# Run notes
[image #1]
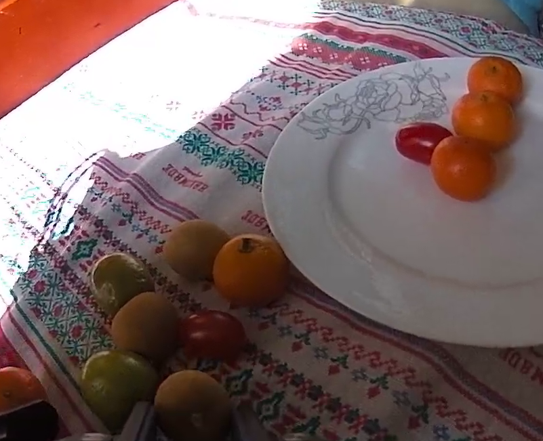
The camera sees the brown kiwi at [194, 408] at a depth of 0.13 metres.
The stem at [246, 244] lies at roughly 0.20 metres from the camera.
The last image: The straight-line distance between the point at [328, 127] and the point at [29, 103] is 0.28 metres.
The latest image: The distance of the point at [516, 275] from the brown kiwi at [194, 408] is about 0.13 metres.
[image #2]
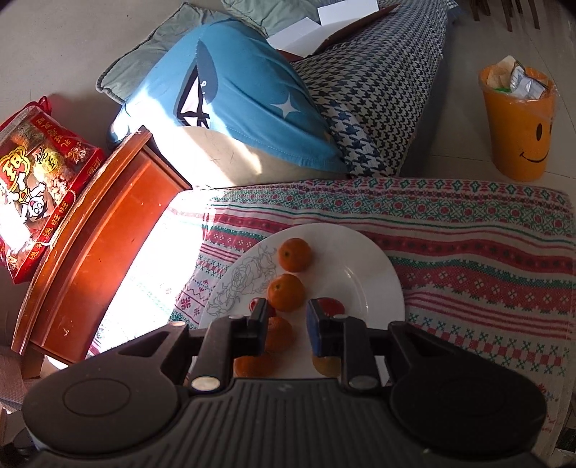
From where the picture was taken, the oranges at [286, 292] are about 0.22 metres away.
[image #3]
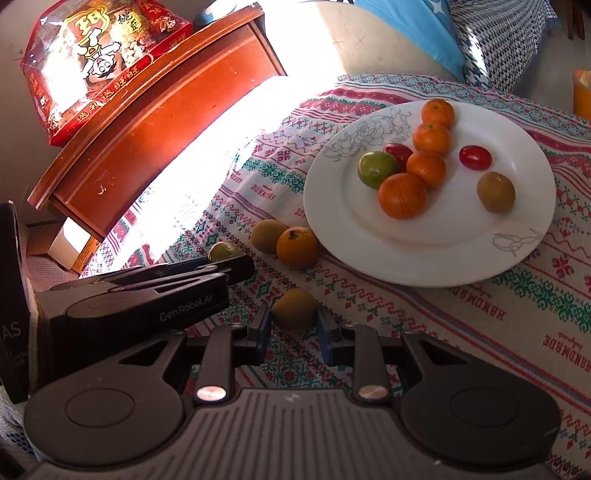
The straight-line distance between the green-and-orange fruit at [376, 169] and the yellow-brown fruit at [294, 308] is 0.12 metres.
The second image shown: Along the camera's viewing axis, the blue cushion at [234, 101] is 0.24 metres out.
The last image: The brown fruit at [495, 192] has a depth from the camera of 0.13 metres.
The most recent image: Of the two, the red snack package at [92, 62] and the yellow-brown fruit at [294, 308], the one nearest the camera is the yellow-brown fruit.
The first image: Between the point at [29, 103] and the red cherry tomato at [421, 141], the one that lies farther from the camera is the point at [29, 103].
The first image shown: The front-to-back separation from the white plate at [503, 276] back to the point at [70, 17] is 0.23 metres.
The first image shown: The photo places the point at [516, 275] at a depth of 0.18 metres.
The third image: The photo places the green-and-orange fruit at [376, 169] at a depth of 0.18 metres.
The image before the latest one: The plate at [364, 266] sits 0.21 metres from the camera.
